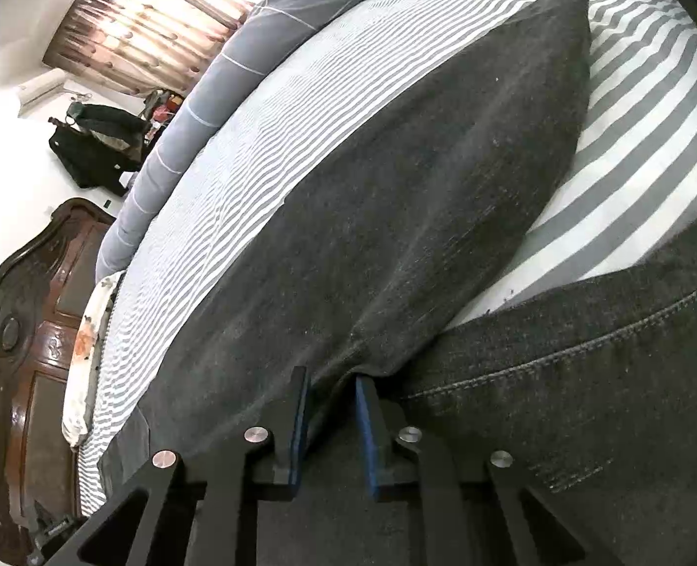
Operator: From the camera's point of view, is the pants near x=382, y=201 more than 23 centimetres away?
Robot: no
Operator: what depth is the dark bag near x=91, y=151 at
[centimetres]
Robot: 147.1
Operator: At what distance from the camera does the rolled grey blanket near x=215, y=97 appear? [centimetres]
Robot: 67.8
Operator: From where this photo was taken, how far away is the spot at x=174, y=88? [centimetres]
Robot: 234.1
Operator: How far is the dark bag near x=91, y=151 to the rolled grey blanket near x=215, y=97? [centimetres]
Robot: 175.1
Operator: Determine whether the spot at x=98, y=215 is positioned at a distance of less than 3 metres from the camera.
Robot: yes
